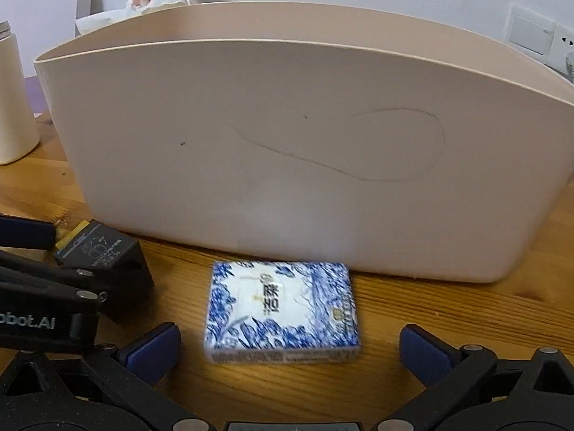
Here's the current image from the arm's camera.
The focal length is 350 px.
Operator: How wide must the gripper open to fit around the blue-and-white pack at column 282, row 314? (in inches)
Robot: About 2.4 in.
